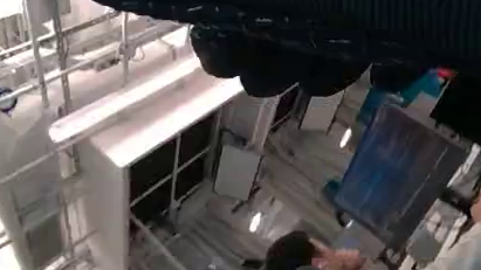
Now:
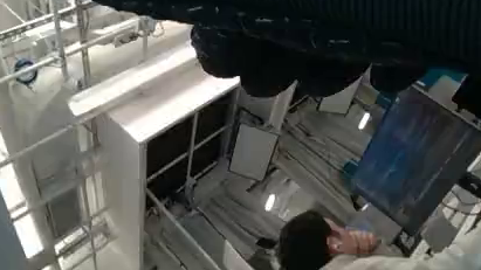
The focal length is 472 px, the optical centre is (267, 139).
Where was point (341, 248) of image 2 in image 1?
[326, 267]
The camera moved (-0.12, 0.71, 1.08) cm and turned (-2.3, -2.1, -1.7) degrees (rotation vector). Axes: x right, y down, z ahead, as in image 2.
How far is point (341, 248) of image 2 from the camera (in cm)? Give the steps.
In image 1: (326, 267)
Lens distortion: small
Corrected for the turn = (326, 267) rotated by (2.3, 2.1, 1.7) degrees = (339, 249)
Parallax in x = 339 - 341 = -2 px, too small to triangulate
Estimated depth ~ 133.0 cm
